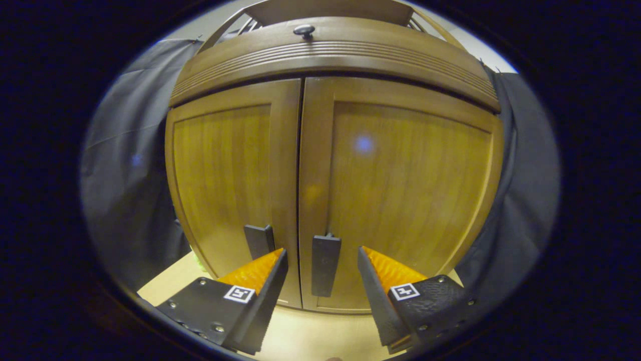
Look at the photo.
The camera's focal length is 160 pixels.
**What's farther from the viewpoint: the spot at pixel (394, 289) or the spot at pixel (192, 134)?**
spot at pixel (192, 134)

**The spot at pixel (395, 288) to the spot at pixel (388, 280), how far? Give it in millimetres. Digits only.**
19

**How far away from the viewer does the spot at pixel (395, 288) sit? Give it in millimetres. Digits only.**
63

